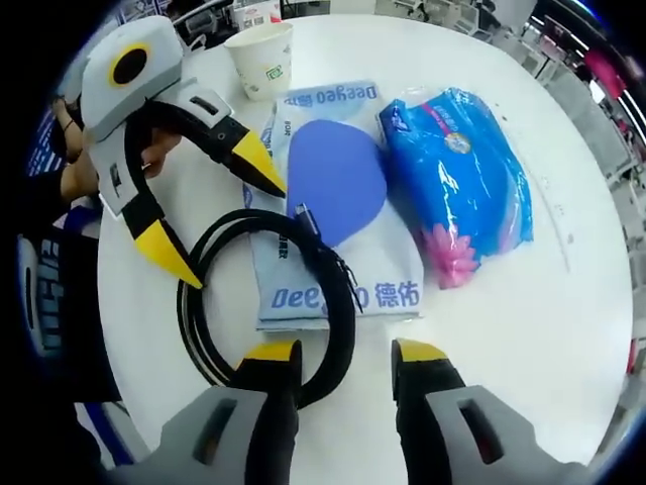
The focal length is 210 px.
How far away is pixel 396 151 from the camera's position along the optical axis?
125 millimetres

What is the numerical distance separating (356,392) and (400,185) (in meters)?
0.14

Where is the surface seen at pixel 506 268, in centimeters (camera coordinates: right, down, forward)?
(14.6, 2.0, 15.2)

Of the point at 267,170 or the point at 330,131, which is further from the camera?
the point at 330,131

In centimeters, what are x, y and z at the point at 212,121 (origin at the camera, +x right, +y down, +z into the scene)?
(-8.4, -8.0, 10.2)

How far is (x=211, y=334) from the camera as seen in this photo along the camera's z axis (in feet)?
0.41

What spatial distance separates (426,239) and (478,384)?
13.6 centimetres

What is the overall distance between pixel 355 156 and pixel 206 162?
0.14m

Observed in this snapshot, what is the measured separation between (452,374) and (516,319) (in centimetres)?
13.9

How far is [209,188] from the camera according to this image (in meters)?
0.16

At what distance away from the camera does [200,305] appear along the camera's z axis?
4.95 inches

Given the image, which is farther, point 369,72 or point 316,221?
point 369,72

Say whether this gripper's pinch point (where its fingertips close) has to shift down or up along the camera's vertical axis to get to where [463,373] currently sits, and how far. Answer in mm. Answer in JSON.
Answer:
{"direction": "down", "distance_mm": 46}

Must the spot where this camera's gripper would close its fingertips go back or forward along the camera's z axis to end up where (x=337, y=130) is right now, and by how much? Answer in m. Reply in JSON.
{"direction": "forward", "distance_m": 0.029}

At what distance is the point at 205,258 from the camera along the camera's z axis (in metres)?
0.13

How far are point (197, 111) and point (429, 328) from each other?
0.22 meters

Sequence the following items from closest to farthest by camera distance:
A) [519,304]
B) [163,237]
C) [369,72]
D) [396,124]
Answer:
[163,237] → [396,124] → [519,304] → [369,72]

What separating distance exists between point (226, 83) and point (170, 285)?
270 millimetres

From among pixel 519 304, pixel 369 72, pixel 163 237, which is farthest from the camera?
pixel 369 72

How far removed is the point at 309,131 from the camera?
0.16 metres

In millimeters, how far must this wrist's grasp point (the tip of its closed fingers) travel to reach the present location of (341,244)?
59

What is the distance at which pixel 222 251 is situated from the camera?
14.3cm

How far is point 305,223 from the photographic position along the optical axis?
127 millimetres

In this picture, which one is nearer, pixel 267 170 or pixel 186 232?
pixel 267 170

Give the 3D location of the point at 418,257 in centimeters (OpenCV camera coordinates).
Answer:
(4.7, 0.7, 13.0)

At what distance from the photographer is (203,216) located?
151 millimetres

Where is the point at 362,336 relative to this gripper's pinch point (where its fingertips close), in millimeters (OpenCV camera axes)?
(2, 6, 7)
